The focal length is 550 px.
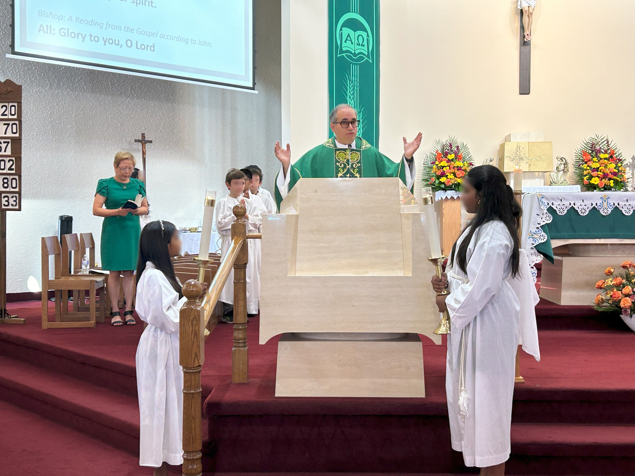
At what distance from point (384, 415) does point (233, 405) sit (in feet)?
2.68

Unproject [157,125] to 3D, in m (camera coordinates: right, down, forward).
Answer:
(-2.43, -1.72, 8.35)

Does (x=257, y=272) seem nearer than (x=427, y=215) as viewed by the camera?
No

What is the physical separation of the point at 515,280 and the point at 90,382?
3.12 m

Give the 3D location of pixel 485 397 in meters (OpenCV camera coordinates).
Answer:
(0.76, 0.73, 2.49)

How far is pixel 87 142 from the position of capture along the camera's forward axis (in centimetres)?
771

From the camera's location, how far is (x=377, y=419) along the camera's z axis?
2.96 metres

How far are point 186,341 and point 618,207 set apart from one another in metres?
4.45

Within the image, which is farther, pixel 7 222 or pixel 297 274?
pixel 7 222

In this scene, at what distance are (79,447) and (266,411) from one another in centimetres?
136

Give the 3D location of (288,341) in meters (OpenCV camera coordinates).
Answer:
(-0.16, 0.57, 2.99)

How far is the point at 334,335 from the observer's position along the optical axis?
306 centimetres

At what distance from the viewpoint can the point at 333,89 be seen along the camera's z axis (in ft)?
25.5

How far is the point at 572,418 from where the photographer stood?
3146 millimetres

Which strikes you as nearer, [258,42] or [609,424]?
[609,424]

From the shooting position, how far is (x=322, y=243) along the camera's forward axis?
120 inches

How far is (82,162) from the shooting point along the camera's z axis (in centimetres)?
768

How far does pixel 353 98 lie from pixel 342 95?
0.56 feet

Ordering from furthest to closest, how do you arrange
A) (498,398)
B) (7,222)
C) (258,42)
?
1. (258,42)
2. (7,222)
3. (498,398)

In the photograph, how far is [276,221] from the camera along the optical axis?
2.97m

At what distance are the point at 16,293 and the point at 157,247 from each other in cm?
545

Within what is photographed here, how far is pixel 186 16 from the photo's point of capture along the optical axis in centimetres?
771

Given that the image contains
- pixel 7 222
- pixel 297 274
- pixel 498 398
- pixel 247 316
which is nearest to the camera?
pixel 498 398
